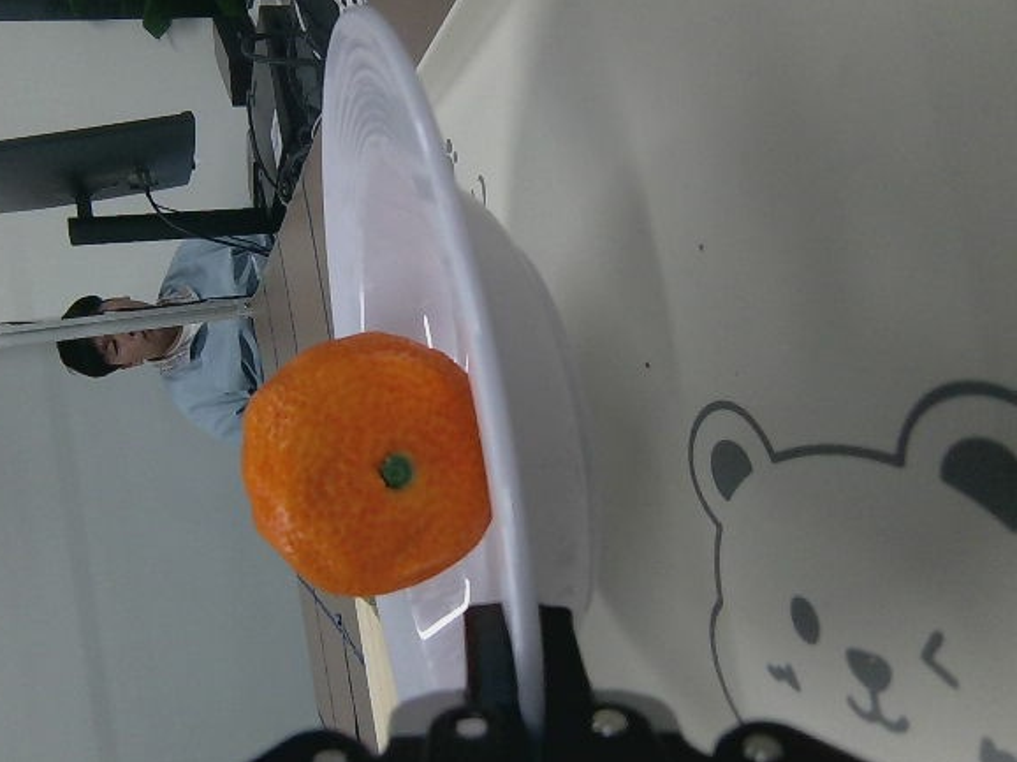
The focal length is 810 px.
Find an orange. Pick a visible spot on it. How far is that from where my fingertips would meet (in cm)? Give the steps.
Where the fingertips would meet: pixel (519, 663), depth ≈ 16.0 cm
Orange: pixel (361, 446), depth ≈ 17.1 cm
Forward = object depth − fingertip depth = 17.1 − 16.0 = 1.1 cm
Right of the fingertips ≈ -3.2 cm
Down from the fingertips ≈ -4.1 cm
Straight-line distance = √(forward² + right² + down²) = √(1.1² + (-3.2)² + (-4.1)²) = 5.3 cm
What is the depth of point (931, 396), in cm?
14.4
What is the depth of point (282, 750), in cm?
10.7
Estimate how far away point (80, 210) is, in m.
1.17
